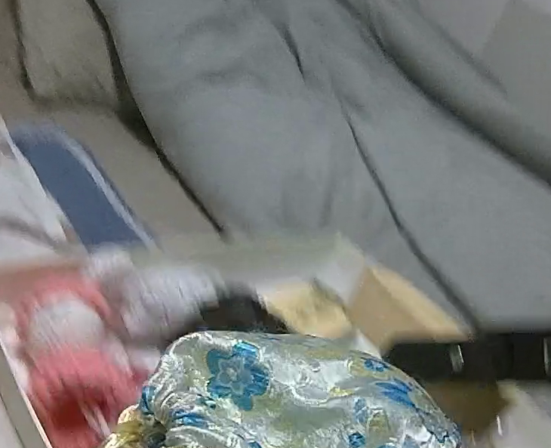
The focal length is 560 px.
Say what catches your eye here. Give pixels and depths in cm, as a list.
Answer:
- brocade pouch [305, 447]: 12.1 cm

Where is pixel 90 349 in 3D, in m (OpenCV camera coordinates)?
(-0.092, 0.060, 0.266)

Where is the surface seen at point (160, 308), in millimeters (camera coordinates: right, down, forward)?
(-71, 51, 342)

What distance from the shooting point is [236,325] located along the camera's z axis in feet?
1.051

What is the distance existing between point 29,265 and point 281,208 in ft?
0.906

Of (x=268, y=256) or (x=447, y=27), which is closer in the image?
(x=268, y=256)

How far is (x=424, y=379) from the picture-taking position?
17.9 cm

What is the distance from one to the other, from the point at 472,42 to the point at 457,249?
2.277 ft

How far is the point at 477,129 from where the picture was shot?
751mm

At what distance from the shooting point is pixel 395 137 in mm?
582

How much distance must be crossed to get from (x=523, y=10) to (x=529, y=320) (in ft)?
2.439

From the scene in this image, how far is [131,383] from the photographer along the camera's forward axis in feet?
0.853

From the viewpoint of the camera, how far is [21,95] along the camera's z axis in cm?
70.4

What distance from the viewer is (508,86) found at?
37.42 inches

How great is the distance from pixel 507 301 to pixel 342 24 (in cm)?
53.2

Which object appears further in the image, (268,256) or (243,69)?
(243,69)

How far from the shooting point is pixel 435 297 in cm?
45.9

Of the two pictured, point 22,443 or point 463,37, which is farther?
point 463,37
